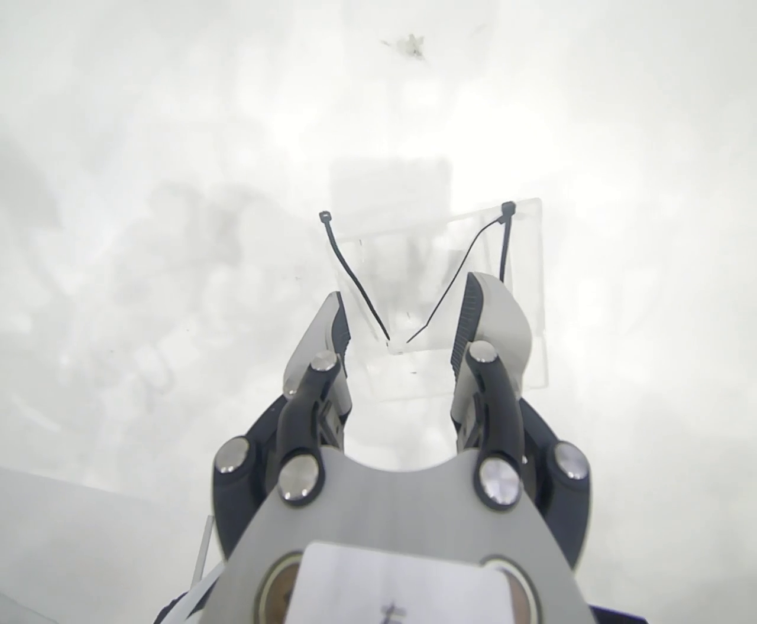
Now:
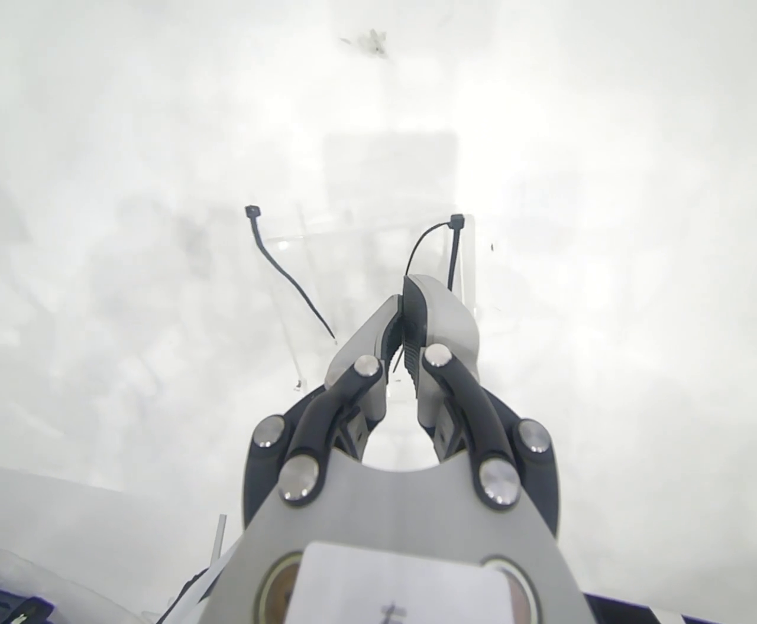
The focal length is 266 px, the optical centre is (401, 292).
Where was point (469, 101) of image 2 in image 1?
[498, 102]
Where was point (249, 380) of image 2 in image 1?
[264, 371]
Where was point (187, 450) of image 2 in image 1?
[192, 447]
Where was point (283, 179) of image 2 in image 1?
[317, 170]
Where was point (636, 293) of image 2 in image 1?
[648, 287]
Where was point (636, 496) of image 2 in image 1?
[647, 495]
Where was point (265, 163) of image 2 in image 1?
[301, 154]
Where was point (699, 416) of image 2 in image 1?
[708, 411]
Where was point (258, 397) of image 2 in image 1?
[272, 390]
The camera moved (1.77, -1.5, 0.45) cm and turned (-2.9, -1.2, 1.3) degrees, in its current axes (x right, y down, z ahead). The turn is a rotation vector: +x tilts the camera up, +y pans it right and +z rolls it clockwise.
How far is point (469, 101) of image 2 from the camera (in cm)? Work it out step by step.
In image 1: (498, 102)
Lens distortion: small
Corrected for the turn = (498, 102) rotated by (2.9, 1.2, -1.3) degrees = (504, 77)
Shift in x = 504 - 469 = 35 px
Pixels from centre = 504 - 401 = 103 px
Depth = (focal length × move right - pixels from centre × move ahead) / shift = (266 × 1.77 - 103 × 0.45) / 35 = (470.82 - 46.35) / 35 = 424.47 / 35 = 12.1 cm
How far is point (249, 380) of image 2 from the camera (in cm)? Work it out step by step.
In image 1: (264, 371)
Lens distortion: small
Corrected for the turn = (264, 371) rotated by (2.9, 1.2, -1.3) degrees = (274, 359)
Shift in x = 274 - 249 = 25 px
Pixels from centre = 274 - 401 = -127 px
Depth = (focal length × move right - pixels from centre × move ahead) / shift = (266 × 1.77 - (-127) × 0.45) / 25 = (470.82 - (-57.15)) / 25 = 527.97 / 25 = 21.1 cm
